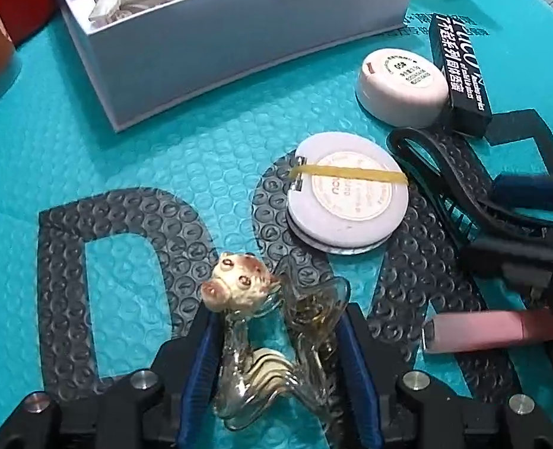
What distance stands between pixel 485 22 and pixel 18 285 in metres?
0.400

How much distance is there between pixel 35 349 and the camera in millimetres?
113

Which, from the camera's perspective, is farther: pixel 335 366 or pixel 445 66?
pixel 445 66

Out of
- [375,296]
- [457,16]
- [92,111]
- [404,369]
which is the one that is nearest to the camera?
[404,369]

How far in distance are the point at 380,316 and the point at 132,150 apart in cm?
13.3

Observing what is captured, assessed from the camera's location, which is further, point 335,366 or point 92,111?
point 92,111

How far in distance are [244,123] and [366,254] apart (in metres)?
0.087

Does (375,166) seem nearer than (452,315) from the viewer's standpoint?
No

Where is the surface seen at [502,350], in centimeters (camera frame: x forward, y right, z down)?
(12.1, 9.2, 5.2)

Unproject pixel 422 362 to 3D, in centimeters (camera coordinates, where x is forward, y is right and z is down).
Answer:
(12.0, 5.4, 5.1)

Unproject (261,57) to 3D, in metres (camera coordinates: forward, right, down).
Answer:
(0.188, -0.008, -0.093)

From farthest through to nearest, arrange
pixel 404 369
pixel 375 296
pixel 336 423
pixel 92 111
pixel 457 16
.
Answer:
1. pixel 457 16
2. pixel 92 111
3. pixel 375 296
4. pixel 336 423
5. pixel 404 369

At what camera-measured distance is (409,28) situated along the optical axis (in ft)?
0.777

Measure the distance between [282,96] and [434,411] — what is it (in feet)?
0.539

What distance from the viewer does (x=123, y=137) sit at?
168 millimetres

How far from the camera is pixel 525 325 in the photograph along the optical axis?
0.373 feet

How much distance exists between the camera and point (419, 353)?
122mm

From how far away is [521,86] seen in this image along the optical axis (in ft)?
0.701

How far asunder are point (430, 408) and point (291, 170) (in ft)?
0.385

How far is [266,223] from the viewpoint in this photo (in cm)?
14.7

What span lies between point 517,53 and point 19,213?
37.7cm

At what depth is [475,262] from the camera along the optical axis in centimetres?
13.0

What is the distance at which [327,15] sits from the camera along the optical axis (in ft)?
0.621
